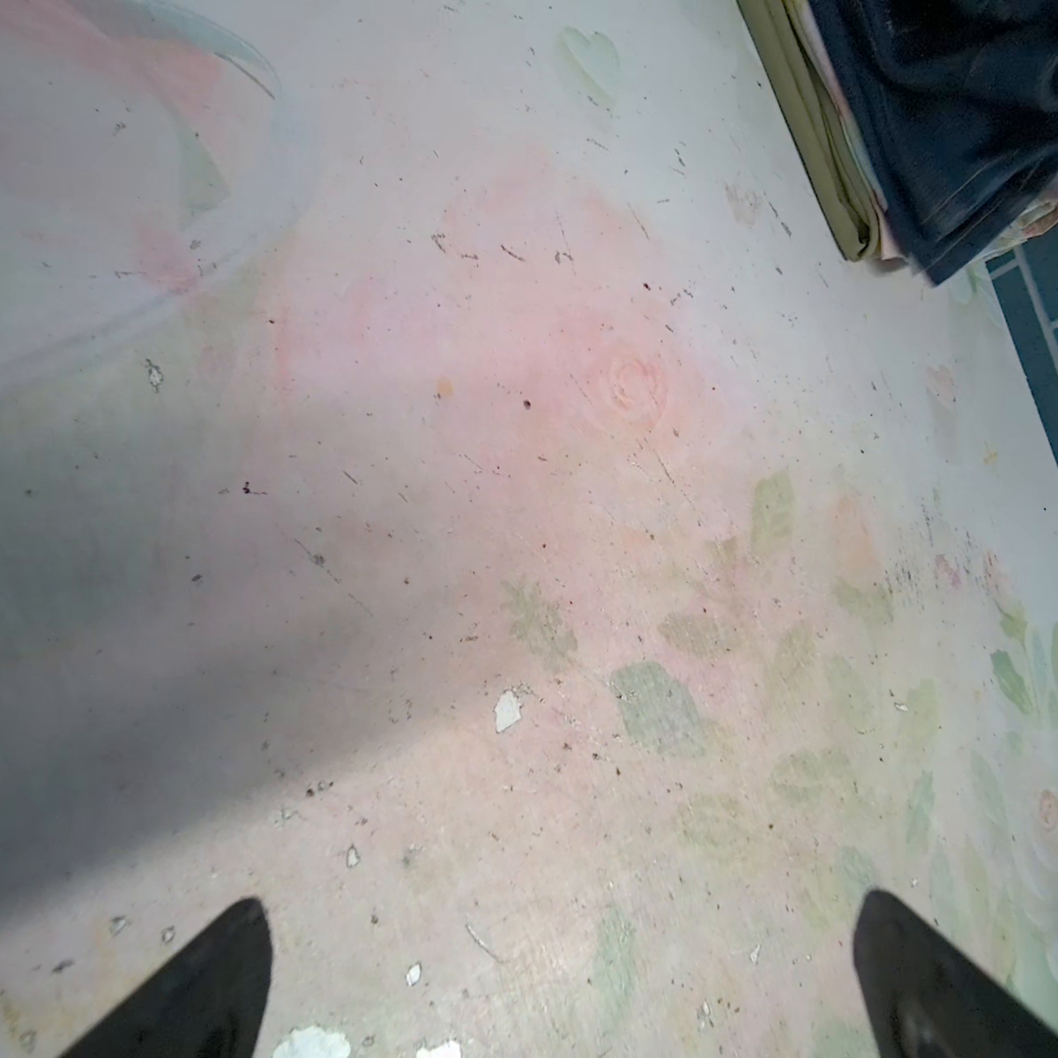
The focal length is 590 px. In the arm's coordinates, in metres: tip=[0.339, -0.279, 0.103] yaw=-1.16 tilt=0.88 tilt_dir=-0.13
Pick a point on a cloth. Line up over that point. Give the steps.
Cloth: pixel (978, 85)
Going straight down, the gripper lands at: (381, 837)
Error right in the picture ≈ 0.275 m
Error up in the picture ≈ 0.347 m
Picture right, in the arm's axes = (cos(yaw), sin(yaw)) = (cos(-1.16), sin(-1.16)) = (0.399, -0.917)
Picture up, in the arm's axes = (-sin(yaw), cos(yaw)) = (0.917, 0.399)
Move = error right × picture right + error up × picture up = 0.275 × (0.399, -0.917) + 0.347 × (0.917, 0.399) = (0.428, -0.114) m
New position = tip + move = (0.339, -0.279) + (0.428, -0.114) = (0.767, -0.393) m
Distance to move = √(0.428² + (-0.114)²) = 0.443 m
Lined up to begin with (within 0.02 m)? 0.443 ≥ 0.02, so no
